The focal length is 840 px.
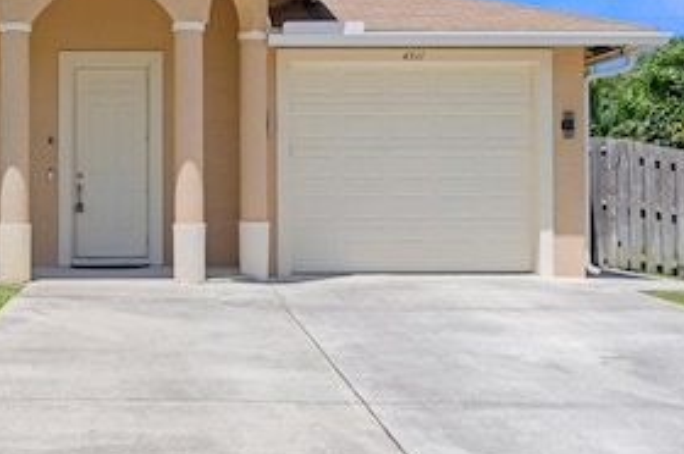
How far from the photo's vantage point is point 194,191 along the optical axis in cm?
959

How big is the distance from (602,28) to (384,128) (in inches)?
116

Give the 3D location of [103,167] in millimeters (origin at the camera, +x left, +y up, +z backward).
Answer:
(3143, 784, -10734)

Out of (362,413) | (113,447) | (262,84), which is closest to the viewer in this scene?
(113,447)

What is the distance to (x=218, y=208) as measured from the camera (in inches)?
428

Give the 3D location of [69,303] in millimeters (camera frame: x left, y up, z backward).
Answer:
(2735, -786, -8181)

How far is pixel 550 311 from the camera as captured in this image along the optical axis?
8.95 m

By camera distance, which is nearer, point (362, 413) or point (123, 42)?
point (362, 413)

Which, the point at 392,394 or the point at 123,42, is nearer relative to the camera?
the point at 392,394

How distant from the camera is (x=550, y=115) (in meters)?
11.4

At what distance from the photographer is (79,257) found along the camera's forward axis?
10.7 metres

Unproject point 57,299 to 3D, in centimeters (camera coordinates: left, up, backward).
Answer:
(295, -76, -841)

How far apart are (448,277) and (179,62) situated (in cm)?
439

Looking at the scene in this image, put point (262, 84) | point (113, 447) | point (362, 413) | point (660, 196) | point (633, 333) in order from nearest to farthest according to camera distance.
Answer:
point (113, 447)
point (362, 413)
point (633, 333)
point (262, 84)
point (660, 196)

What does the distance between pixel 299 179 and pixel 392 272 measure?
171 cm

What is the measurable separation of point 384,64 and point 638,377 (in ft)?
19.0

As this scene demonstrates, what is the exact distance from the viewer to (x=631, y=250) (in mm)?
12782

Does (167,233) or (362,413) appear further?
(167,233)

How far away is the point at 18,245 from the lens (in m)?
9.37

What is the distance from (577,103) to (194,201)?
519 centimetres

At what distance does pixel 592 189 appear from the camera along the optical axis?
12864mm

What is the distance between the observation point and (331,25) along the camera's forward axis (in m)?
10.5

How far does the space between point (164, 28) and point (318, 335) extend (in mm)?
5352
